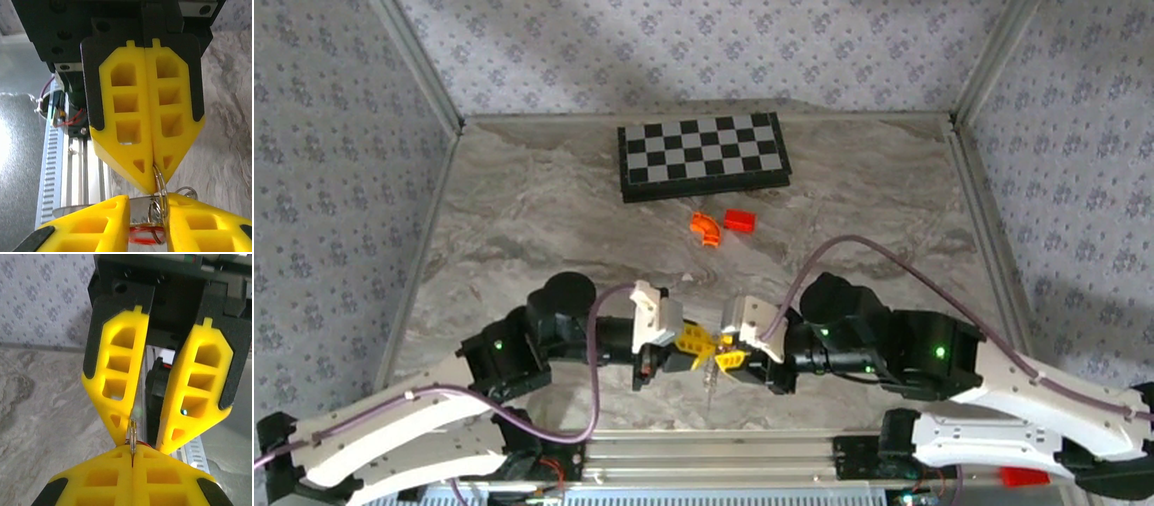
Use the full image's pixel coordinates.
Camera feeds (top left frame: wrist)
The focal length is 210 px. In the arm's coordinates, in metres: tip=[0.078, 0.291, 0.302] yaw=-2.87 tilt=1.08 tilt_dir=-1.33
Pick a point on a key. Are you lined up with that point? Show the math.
Key: at (143, 233)
Spot straight below the gripper: (147, 203)
Gap right in the image ≈ -0.001 m
Gap up in the image ≈ -0.010 m
Image right, in the arm's axes = (cos(yaw), sin(yaw)) = (cos(-2.87), sin(-2.87)) = (-0.963, -0.268)
Image up, in the arm's axes = (-sin(yaw), cos(yaw)) = (0.268, -0.963)
Move = gap right × image right + gap up × image up = -0.001 × (-0.963, -0.268) + (-0.010) × (0.268, -0.963) = (-0.002, 0.010) m
New position = tip + move = (0.078, 0.291) + (-0.002, 0.010) = (0.076, 0.301) m
Distance to move = √((-0.002)² + 0.010²) = 0.010 m
Lined up (within 0.02 m)? 0.010 < 0.02, so yes
